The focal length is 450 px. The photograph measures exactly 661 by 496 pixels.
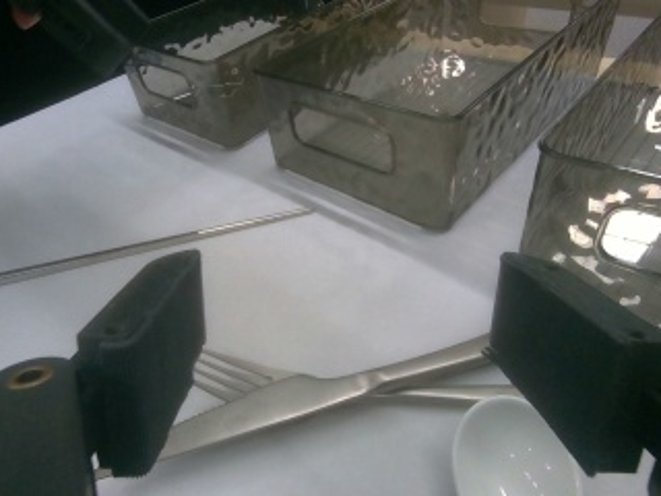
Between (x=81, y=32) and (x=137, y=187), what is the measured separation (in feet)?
0.446

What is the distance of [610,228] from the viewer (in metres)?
0.198

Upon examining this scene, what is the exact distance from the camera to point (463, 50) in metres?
0.465

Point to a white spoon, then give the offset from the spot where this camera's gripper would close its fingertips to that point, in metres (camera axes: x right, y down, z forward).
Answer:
(509, 455), offset (0.063, 0.070, 0.056)

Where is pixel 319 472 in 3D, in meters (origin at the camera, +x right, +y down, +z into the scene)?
(-0.005, 0.091, 0.182)

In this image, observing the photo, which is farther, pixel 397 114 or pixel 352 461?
pixel 397 114

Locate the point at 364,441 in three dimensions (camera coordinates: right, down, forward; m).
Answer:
(0.014, 0.081, 0.190)

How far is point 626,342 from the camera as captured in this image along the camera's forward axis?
0.069 meters

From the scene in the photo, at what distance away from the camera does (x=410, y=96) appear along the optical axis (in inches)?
16.17

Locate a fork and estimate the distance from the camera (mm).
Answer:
[226, 375], 219 mm

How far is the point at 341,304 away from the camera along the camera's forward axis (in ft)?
0.805

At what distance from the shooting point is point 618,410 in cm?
7.1

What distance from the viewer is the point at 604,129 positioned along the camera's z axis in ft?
0.948

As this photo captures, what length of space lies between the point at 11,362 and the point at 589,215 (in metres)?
0.299

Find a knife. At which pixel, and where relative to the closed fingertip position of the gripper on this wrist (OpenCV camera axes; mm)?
[315,397], offset (-10, 57, 78)

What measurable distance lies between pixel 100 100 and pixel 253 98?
23.3cm

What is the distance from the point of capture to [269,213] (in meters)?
0.310

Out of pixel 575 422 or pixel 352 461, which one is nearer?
pixel 575 422

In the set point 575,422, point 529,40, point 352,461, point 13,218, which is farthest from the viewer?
point 529,40

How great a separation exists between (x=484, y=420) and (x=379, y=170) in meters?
0.160
